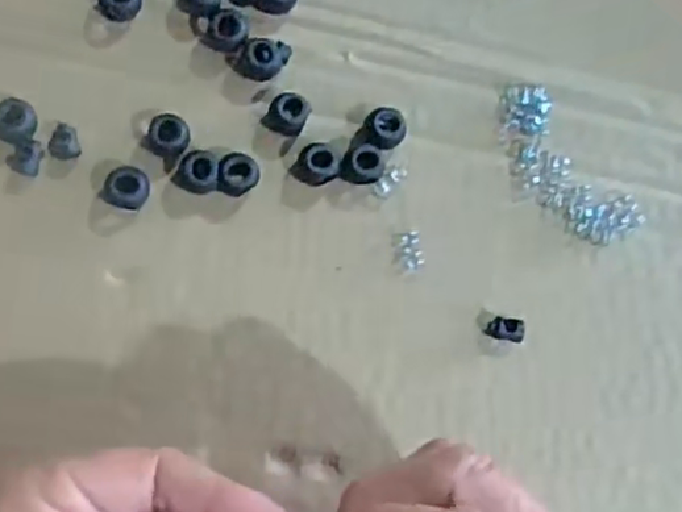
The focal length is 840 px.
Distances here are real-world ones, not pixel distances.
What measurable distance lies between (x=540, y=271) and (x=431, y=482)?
126mm

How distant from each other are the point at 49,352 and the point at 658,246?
0.23 metres

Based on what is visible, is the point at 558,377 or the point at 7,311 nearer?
the point at 7,311

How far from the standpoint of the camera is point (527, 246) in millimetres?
324

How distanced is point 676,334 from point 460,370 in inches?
3.45

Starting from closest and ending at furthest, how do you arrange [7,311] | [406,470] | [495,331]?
[406,470] → [7,311] → [495,331]

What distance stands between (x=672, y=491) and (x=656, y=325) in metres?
0.06

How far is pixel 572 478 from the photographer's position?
315mm

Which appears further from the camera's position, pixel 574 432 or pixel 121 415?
pixel 574 432

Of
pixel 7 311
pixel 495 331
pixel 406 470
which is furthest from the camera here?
pixel 495 331

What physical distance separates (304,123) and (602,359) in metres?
0.14

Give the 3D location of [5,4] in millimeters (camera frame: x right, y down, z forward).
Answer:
(-123, -93, 299)

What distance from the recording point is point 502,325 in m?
0.31

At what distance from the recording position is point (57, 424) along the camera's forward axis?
0.28 metres

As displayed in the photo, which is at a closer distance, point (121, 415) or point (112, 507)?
point (112, 507)

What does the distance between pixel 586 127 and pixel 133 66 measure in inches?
7.00

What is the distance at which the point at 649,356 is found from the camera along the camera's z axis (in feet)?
1.08

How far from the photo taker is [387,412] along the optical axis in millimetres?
304

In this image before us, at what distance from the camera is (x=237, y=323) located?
11.80 inches

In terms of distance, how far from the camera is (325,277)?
30.8 centimetres

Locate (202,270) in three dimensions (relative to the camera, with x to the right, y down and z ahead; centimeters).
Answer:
(-5.0, 0.5, 30.0)

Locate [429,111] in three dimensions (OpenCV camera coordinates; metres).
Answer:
(0.034, -0.056, 0.326)

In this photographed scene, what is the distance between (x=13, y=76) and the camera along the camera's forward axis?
295mm
